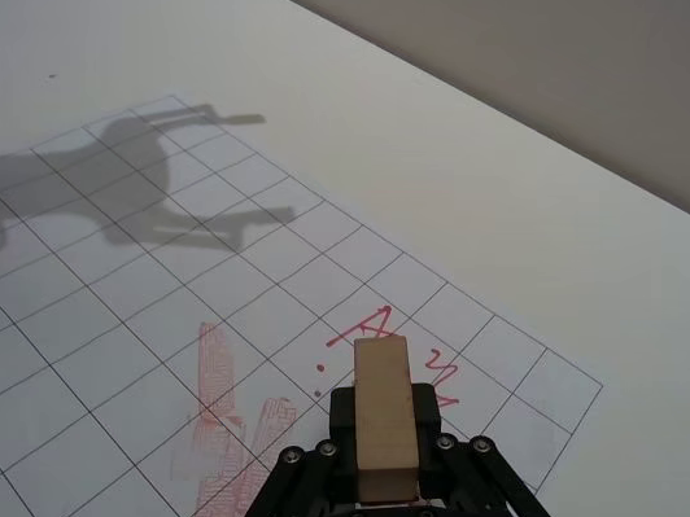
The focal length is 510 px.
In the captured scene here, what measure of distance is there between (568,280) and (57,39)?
0.340 metres

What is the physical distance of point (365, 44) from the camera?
0.344 metres

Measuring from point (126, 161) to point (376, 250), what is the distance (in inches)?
5.42

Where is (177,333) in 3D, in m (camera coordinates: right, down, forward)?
(-0.066, 0.030, 0.204)

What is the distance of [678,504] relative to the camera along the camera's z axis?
0.536 feet

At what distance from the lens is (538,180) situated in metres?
0.269

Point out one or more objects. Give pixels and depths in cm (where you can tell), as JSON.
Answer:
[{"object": "paper", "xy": [100, 338], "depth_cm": 19.8}, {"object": "stamp", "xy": [383, 416]}]

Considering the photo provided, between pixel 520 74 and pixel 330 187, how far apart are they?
0.164 metres

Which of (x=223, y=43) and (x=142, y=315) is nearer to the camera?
(x=142, y=315)

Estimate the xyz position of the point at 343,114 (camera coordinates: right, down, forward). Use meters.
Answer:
(-0.001, -0.082, 0.295)

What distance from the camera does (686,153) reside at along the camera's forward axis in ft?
0.916

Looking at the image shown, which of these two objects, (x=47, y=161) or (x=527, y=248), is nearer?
(x=527, y=248)

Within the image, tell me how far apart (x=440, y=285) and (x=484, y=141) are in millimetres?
110

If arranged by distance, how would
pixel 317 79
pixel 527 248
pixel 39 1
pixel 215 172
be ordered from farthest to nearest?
pixel 39 1 > pixel 317 79 > pixel 215 172 > pixel 527 248

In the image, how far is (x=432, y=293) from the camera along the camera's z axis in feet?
0.711

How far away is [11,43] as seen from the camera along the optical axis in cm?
33.4

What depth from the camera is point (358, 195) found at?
0.253 m

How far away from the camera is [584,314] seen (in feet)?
0.703
